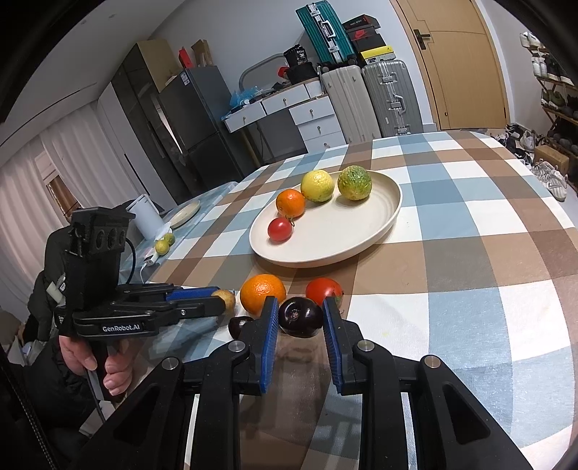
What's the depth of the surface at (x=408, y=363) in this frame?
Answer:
6.9 cm
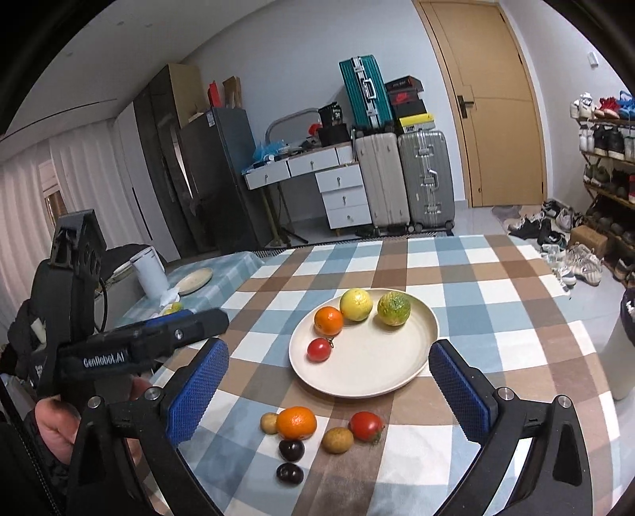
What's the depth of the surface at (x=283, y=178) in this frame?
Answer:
185.4 cm
